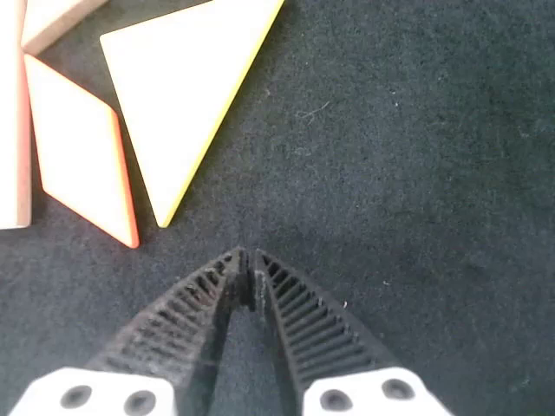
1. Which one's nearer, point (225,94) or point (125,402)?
Should be point (125,402).
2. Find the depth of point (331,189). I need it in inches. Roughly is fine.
It's 6 inches away.
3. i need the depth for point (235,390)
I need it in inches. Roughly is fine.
Somewhere near 5 inches.
